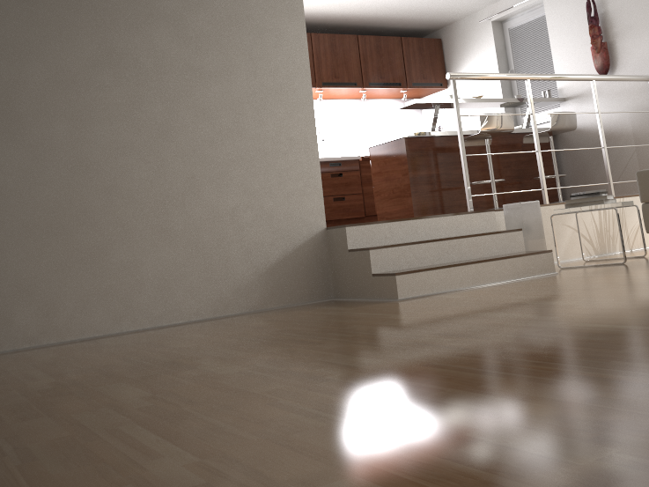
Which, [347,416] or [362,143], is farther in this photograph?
[362,143]

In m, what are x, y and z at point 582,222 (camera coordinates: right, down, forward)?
(2.05, -0.16, 6.12)

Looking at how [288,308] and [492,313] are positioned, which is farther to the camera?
[288,308]

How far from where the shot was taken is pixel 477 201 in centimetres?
726

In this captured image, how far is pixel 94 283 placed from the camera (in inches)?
172

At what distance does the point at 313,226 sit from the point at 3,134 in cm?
190

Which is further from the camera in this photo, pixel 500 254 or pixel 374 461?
pixel 500 254

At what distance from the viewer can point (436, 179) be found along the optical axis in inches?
278

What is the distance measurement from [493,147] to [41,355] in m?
4.84

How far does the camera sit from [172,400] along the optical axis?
2.22 metres

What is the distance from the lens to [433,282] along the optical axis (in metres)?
4.50

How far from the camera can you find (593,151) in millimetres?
7429

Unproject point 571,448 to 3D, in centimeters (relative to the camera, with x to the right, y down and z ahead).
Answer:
(40, 33, 132)

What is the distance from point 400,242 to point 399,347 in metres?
2.39

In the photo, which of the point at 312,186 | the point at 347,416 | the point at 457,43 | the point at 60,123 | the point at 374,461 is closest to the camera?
the point at 374,461

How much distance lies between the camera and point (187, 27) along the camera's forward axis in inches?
183

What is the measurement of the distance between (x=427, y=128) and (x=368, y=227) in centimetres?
518

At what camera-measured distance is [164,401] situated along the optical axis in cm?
222

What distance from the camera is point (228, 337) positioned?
11.8ft

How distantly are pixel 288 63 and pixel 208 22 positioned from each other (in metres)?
0.59

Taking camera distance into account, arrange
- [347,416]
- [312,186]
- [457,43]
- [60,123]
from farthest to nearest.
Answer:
[457,43] > [312,186] > [60,123] > [347,416]

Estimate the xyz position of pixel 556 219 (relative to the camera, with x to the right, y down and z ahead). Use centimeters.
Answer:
(180, -18, 599)

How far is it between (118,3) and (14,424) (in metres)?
2.98
